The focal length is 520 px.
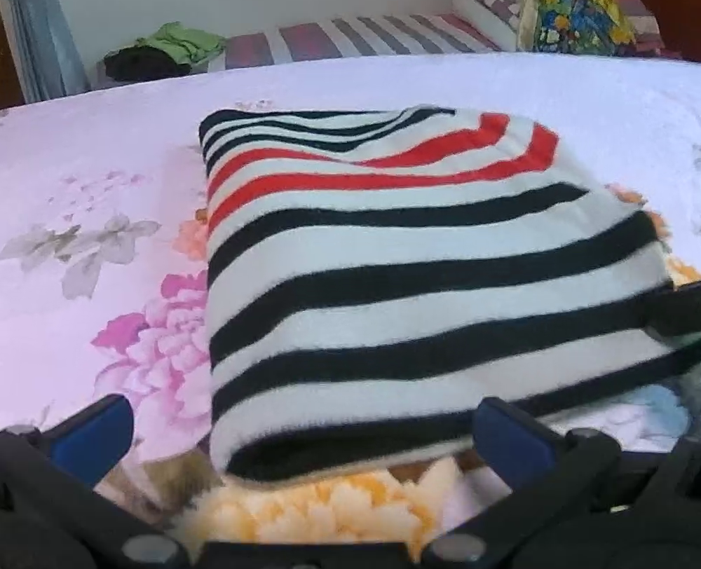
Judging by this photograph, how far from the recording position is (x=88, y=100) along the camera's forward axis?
55.1 cm

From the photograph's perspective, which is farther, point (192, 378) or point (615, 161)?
point (615, 161)

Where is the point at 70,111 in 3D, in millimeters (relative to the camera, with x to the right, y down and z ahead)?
(-330, -207, 533)

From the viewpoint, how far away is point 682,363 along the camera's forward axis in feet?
0.66

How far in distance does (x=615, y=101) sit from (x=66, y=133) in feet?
1.90

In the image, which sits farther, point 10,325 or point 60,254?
point 60,254

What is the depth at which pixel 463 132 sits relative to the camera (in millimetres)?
322

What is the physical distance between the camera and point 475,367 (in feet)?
0.63

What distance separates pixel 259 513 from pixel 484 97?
0.43 m

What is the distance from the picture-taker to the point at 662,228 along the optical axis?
0.31 m

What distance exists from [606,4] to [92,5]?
5.797ft

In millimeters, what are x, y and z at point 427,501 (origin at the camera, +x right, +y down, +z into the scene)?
(29, 79, 178)

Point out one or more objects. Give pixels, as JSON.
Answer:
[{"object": "folded striped garment", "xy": [411, 275]}]

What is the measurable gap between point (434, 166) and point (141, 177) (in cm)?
23.3

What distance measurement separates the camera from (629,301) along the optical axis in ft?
0.69

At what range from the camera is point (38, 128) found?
499mm

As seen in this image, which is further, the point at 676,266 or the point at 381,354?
the point at 676,266

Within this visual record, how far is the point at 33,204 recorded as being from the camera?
36.7 cm
